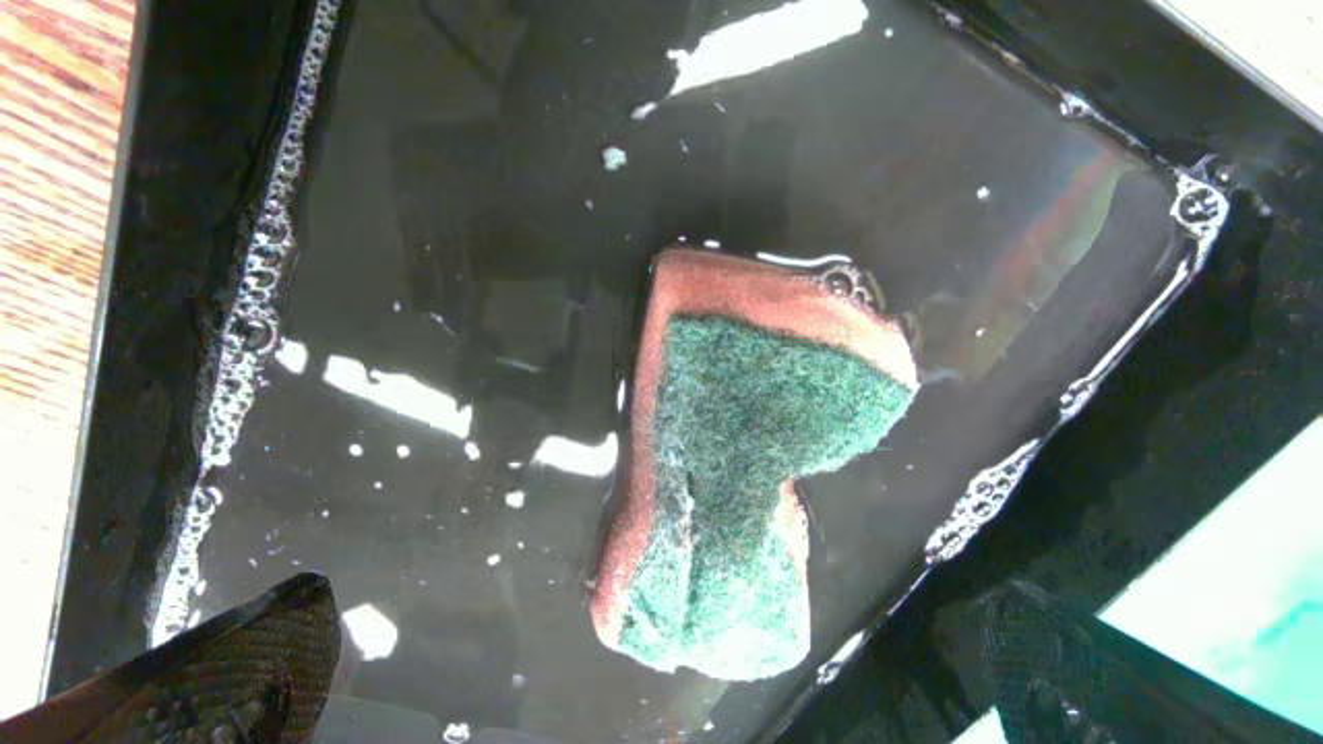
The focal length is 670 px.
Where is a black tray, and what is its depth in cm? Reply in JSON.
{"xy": [898, 153], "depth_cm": 12.4}
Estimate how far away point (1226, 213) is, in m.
0.130
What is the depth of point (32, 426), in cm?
14.5
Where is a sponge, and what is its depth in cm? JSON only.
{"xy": [774, 370], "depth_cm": 11.9}
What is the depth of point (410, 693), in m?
0.187
